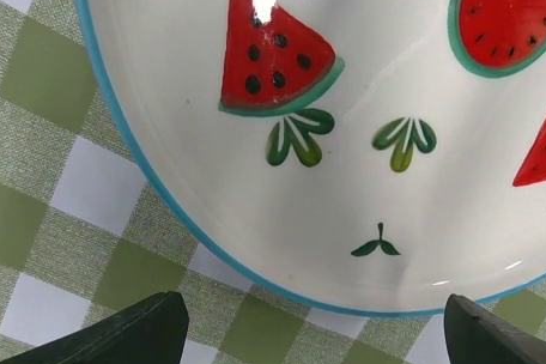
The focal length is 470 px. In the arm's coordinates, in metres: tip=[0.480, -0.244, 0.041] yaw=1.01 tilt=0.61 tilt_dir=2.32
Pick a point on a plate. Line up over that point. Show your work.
Plate: at (387, 134)
Spot straight below the gripper: (310, 292)
Error right in the picture ≈ 0.027 m
Error up in the picture ≈ 0.050 m
Picture right, in the arm's axes = (cos(yaw), sin(yaw)) = (cos(1.01), sin(1.01)) = (0.532, 0.847)
Picture up, in the arm's axes = (-sin(yaw), cos(yaw)) = (-0.847, 0.532)
Move = error right * picture right + error up * picture up = 0.027 * (0.532, 0.847) + 0.050 * (-0.847, 0.532) = (-0.028, 0.049) m
New position = tip + move = (0.480, -0.244) + (-0.028, 0.049) = (0.452, -0.195) m
Distance to move = sqrt((-0.028)^2 + 0.049^2) = 0.056 m
Lined up already (within 0.02 m)? 0.056 >= 0.02, so no
